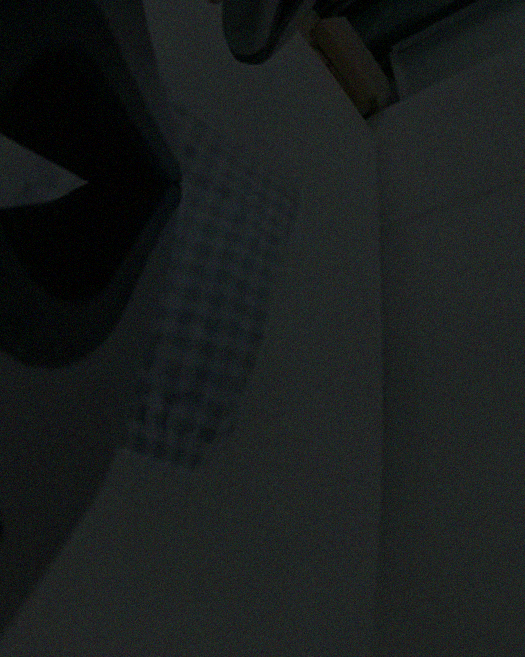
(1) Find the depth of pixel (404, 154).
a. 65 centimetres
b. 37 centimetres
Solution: a.
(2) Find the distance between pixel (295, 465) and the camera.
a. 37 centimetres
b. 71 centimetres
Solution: a.
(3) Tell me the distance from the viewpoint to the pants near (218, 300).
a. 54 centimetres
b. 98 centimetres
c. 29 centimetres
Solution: c.
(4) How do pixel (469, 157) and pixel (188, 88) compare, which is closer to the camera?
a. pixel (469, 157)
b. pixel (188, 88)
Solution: b.
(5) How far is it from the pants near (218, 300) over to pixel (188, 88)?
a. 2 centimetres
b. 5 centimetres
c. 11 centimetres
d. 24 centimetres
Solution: d.
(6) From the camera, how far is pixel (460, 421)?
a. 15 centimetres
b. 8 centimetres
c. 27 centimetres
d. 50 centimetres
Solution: d.
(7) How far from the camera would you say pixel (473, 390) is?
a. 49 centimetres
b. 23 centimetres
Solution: a.
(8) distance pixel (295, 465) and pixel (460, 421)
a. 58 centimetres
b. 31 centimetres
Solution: b.
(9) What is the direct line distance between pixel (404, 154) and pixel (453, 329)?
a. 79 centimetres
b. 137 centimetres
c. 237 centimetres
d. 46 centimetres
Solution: d.
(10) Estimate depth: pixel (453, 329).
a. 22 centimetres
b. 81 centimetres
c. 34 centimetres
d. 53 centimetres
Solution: d.
